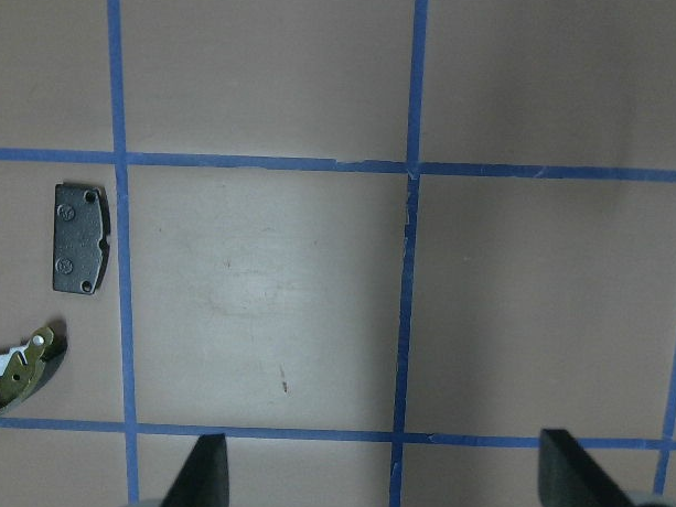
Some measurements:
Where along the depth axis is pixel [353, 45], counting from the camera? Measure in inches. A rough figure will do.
That's 16 inches.
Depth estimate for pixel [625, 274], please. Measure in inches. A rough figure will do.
The depth is 17 inches.
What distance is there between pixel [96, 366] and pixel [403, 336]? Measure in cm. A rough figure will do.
Just about 27 centimetres.
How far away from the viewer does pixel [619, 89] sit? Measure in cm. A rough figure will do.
About 40 centimetres from the camera.
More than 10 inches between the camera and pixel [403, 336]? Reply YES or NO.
YES
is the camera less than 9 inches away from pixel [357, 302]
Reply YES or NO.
NO
